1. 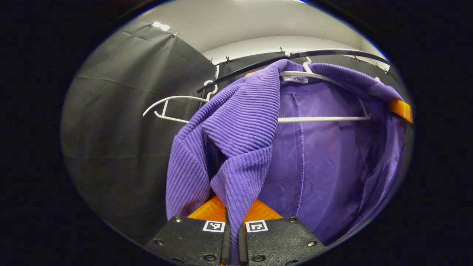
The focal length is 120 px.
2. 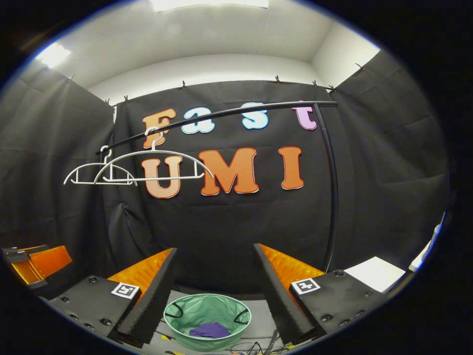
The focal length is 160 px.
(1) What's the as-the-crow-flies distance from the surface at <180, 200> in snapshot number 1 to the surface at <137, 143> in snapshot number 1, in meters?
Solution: It's about 0.55 m.
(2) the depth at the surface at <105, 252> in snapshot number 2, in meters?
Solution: Around 0.70 m.
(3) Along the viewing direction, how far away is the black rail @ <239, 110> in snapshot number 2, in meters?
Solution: The depth is 0.40 m.
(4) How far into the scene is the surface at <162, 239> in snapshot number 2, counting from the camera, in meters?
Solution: Roughly 1.02 m from the viewpoint.
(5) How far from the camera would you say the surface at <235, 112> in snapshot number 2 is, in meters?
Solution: That's 0.40 m.
